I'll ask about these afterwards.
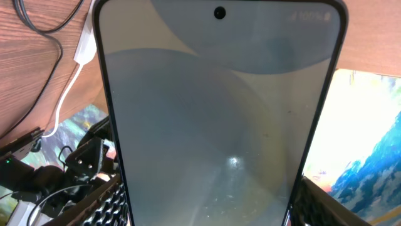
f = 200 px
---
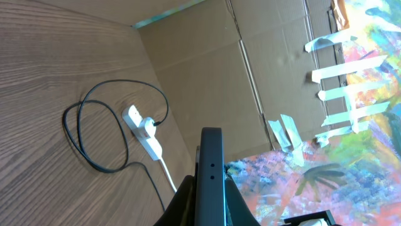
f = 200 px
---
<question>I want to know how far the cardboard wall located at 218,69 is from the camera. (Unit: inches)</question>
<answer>I'd say 38.5 inches.</answer>
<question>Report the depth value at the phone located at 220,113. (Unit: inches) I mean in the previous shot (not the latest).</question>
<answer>The phone located at 220,113 sits about 2.8 inches away.</answer>
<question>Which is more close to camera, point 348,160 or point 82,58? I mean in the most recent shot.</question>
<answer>Looks like point 82,58.</answer>
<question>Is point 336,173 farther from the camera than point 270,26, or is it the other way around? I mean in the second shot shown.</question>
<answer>It's point 336,173.</answer>
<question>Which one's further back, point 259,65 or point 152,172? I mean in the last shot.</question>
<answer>Farther: point 259,65</answer>
